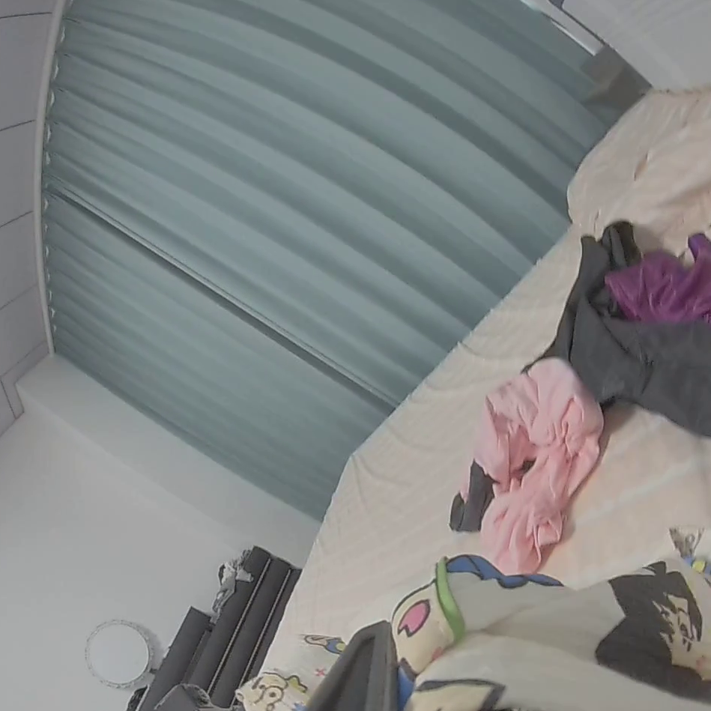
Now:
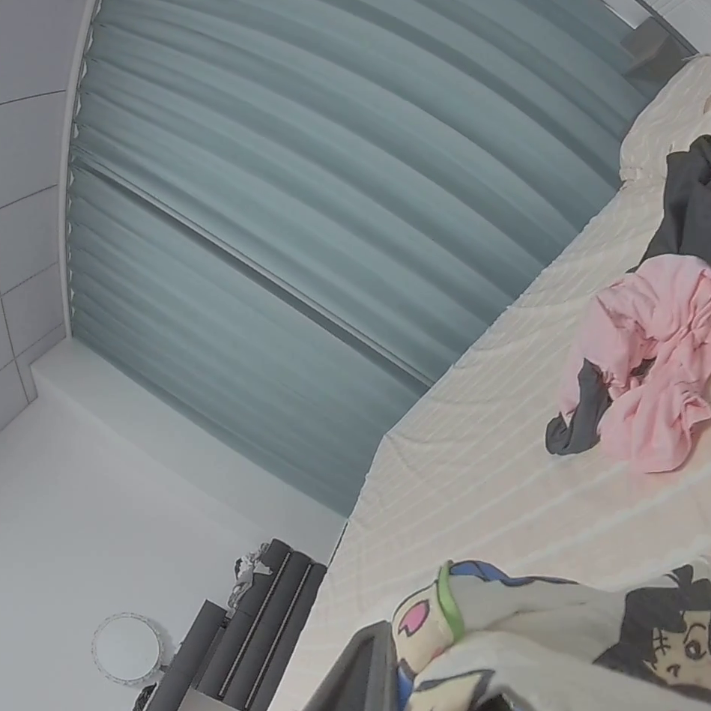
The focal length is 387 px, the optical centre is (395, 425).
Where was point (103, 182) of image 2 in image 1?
[76, 210]
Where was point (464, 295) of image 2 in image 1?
[423, 324]
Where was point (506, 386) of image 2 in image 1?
[440, 437]
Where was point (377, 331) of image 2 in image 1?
[342, 356]
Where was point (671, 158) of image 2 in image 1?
[585, 242]
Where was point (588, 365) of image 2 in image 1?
[475, 463]
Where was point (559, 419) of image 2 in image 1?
[461, 496]
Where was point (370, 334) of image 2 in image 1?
[336, 359]
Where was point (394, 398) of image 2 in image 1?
[363, 417]
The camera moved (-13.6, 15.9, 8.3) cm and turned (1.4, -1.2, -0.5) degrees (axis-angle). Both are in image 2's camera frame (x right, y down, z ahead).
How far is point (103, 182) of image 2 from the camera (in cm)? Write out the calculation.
Match in image 1: (76, 210)
Lens distortion: too large to triangulate
Depth by eye ≈ 166.6 cm
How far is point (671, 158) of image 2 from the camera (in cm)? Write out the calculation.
Match in image 1: (585, 242)
Lens distortion: too large to triangulate
Depth by eye ≈ 47.6 cm
